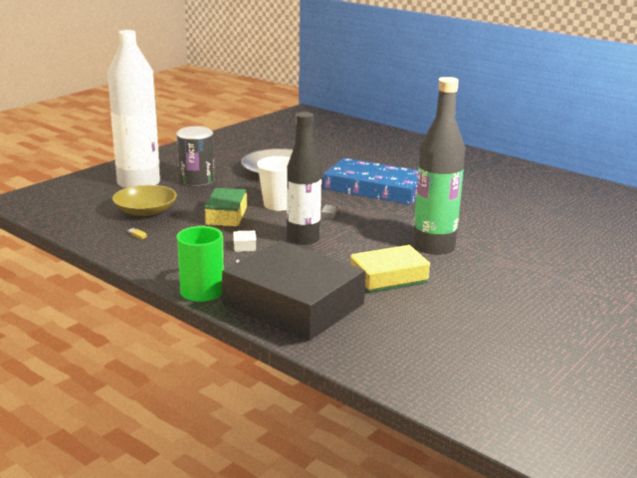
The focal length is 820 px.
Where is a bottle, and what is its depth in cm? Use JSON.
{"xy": [304, 185], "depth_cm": 141.0}
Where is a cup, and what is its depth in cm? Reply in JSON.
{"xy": [274, 181], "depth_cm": 156.3}
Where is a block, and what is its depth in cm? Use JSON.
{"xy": [245, 241], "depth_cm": 142.3}
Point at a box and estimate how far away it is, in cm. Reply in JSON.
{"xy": [372, 180], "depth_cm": 165.8}
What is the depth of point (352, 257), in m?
1.34
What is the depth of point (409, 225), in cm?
154.5
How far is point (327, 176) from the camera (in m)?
1.69
